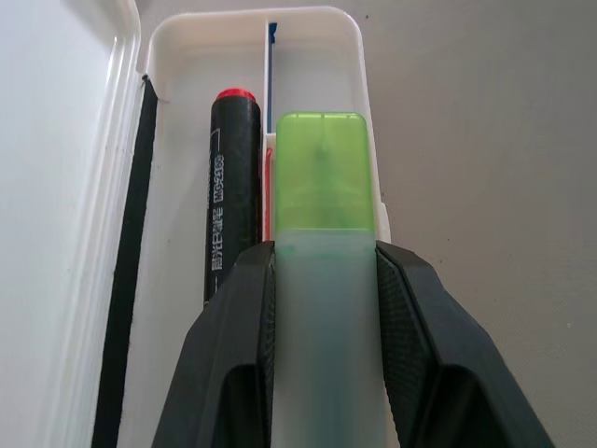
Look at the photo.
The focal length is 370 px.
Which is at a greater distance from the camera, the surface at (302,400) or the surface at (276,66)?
The farther one is the surface at (276,66).
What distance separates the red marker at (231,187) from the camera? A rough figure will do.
115 millimeters, roughly.
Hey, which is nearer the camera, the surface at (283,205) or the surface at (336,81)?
Going with the surface at (283,205).
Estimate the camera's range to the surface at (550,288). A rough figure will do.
Roughly 114 millimeters from the viewpoint.
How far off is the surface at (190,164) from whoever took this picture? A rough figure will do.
It's 132 millimeters away.
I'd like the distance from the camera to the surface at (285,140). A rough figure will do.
About 99 millimeters from the camera.
